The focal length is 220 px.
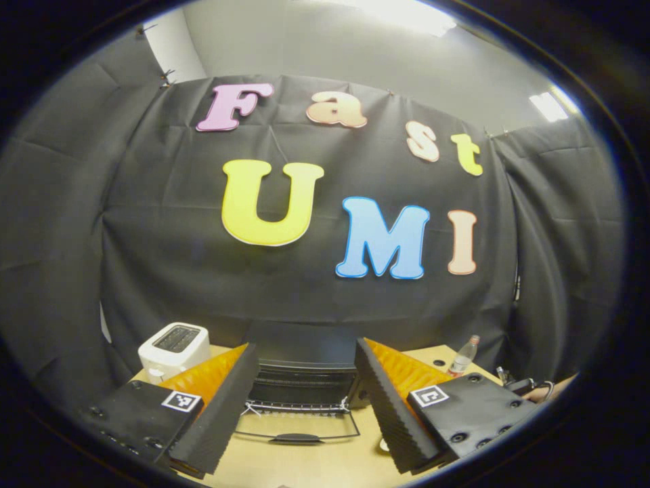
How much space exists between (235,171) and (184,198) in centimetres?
21.3

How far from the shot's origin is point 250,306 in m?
0.67

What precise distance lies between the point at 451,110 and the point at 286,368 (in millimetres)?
1544

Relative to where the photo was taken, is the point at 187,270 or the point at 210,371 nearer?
the point at 210,371

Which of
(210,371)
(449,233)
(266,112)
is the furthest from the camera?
(449,233)

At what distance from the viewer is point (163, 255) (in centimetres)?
59.2

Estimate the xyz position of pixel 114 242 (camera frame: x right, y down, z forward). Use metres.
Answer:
(-0.764, -0.010, 0.509)

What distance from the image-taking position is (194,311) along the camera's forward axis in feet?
2.04

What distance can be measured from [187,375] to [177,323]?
0.57 meters

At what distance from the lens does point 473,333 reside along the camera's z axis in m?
0.85

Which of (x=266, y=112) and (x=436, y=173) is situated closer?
(x=266, y=112)

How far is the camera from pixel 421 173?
820mm

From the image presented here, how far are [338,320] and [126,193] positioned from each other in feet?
3.19

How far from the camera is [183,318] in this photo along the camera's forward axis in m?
0.61

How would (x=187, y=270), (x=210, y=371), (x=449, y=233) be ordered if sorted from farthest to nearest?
(x=449, y=233)
(x=187, y=270)
(x=210, y=371)

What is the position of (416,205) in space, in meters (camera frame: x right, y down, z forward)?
(0.374, -0.174, 0.810)

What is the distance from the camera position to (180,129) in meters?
0.61

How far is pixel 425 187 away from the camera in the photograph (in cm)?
82.1

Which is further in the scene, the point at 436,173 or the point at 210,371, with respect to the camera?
the point at 436,173

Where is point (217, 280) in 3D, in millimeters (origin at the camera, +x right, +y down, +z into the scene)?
(-353, 140, 644)

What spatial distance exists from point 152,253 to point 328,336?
0.66 m

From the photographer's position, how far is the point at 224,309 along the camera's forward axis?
2.123 feet

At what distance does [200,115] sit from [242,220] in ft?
1.90
